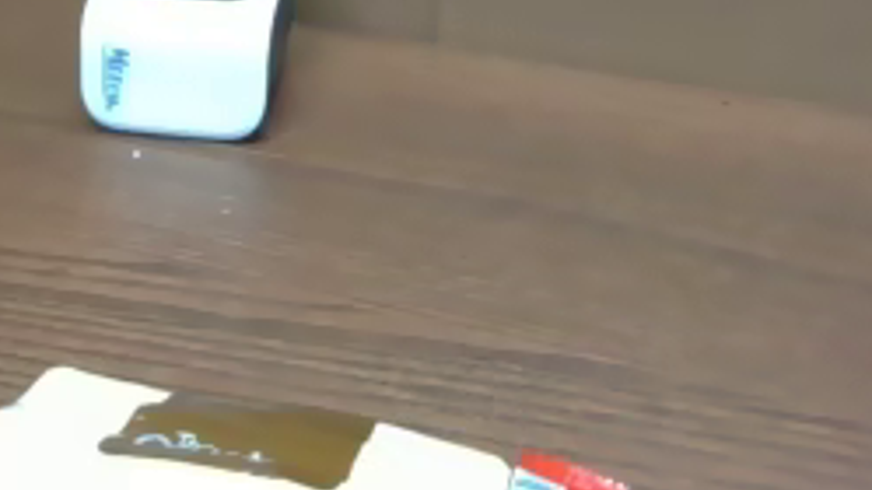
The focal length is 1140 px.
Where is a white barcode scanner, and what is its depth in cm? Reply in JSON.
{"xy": [187, 19], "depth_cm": 51.6}
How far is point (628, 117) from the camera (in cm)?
57.0
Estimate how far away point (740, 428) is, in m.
0.368
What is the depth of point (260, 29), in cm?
51.4
